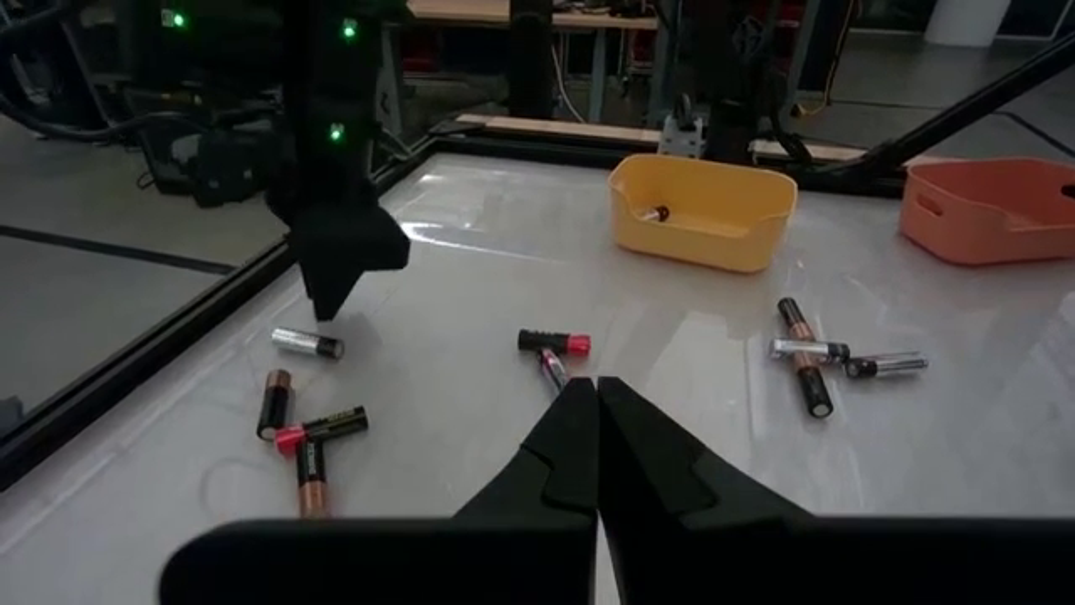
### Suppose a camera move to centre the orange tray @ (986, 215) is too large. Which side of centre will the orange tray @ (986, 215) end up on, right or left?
Left

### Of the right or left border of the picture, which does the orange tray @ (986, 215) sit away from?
Left

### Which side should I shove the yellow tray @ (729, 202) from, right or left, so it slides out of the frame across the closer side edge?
Left

